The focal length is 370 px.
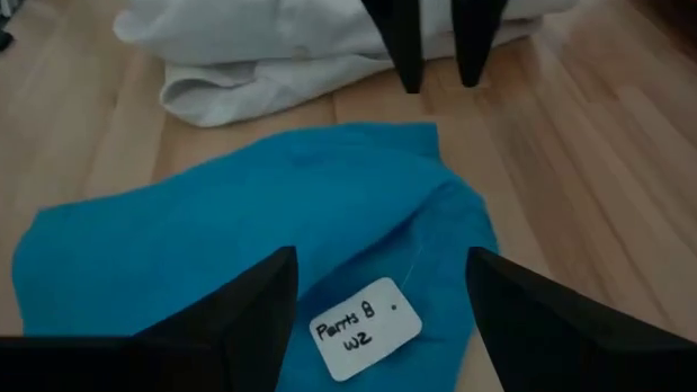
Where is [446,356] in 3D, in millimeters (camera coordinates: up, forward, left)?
(-78, 178, -48)

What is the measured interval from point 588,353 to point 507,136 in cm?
23.7

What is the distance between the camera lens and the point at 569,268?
0.209 metres

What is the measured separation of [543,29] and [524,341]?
367mm

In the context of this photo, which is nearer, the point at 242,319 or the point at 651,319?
the point at 242,319

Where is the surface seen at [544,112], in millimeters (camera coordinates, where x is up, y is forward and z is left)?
(66, 286, -153)

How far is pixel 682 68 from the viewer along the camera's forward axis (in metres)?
0.312

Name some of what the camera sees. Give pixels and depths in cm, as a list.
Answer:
- white tag (367,328): 18.1 cm

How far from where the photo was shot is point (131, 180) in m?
0.257

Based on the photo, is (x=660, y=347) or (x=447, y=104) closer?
(x=660, y=347)

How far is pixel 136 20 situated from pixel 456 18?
24.3cm

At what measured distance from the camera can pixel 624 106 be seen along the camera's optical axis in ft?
0.942

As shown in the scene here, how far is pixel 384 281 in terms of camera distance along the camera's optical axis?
0.641 feet

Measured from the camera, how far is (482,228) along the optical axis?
220 mm

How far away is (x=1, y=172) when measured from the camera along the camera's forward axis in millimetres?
265

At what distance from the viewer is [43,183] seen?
0.258 metres

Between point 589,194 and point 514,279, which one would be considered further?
point 589,194

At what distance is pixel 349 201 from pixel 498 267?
0.138m
